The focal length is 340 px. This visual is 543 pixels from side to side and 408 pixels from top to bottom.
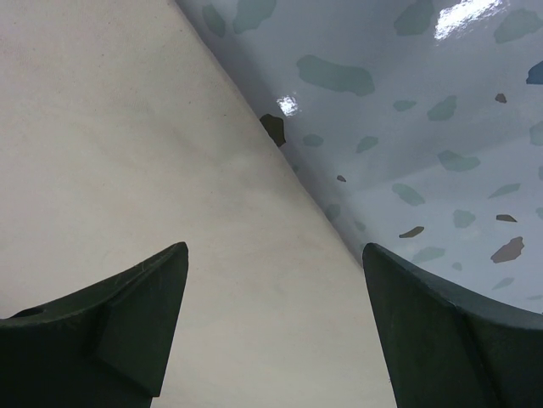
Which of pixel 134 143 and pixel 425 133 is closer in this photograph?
pixel 425 133

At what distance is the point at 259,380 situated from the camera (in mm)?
375

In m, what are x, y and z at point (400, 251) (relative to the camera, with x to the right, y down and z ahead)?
(0.072, 0.025, 0.197)

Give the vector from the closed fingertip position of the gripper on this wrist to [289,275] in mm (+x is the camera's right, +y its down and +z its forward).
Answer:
(9, 27, 75)

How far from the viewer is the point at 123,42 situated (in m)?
0.13

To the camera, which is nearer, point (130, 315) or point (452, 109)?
point (130, 315)

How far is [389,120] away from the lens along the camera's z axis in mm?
142

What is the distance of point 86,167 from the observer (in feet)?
0.61

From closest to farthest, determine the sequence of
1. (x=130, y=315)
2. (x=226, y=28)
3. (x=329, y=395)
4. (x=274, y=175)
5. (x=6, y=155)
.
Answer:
(x=130, y=315) < (x=226, y=28) < (x=274, y=175) < (x=6, y=155) < (x=329, y=395)

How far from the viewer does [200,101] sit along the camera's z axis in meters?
0.14

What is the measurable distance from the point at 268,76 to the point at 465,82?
0.251 feet

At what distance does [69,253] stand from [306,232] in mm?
186

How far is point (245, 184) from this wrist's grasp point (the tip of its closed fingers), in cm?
4.3

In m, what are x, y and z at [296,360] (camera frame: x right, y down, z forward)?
(0.018, 0.147, 0.323)

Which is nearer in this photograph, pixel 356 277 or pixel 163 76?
pixel 163 76

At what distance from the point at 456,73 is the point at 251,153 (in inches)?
3.57

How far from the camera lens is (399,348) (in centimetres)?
10.5

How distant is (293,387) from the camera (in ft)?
1.23

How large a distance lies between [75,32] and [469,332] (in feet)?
0.55

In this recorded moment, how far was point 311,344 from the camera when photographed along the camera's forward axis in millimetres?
293

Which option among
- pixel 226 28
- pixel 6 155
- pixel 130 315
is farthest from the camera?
pixel 6 155

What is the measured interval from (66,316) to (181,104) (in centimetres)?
10.5

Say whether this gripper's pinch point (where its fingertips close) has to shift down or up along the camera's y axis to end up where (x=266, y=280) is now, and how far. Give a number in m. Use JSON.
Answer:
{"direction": "down", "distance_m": 0.032}

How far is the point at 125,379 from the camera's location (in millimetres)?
88

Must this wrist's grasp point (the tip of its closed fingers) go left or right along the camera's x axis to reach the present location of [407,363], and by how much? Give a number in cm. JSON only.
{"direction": "right", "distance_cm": 4.0}

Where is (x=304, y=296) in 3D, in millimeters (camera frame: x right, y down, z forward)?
(19, 62, 240)

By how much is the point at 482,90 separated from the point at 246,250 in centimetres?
14.9
